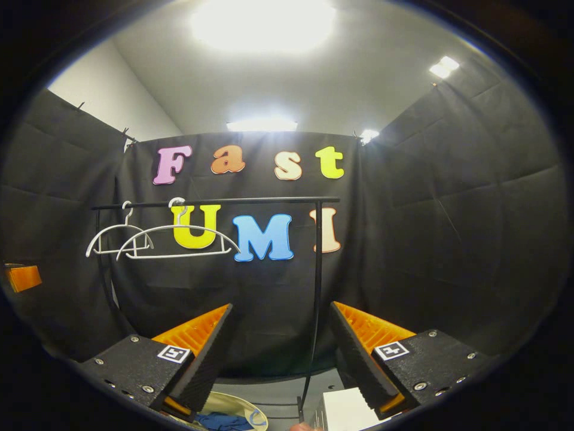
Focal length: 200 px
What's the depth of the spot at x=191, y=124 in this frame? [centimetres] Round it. 270
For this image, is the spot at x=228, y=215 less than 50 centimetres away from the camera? nope
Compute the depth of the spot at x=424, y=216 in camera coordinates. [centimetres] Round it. 70
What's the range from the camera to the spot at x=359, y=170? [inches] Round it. 50
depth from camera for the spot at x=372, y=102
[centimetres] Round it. 227
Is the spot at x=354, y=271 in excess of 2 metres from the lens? nope
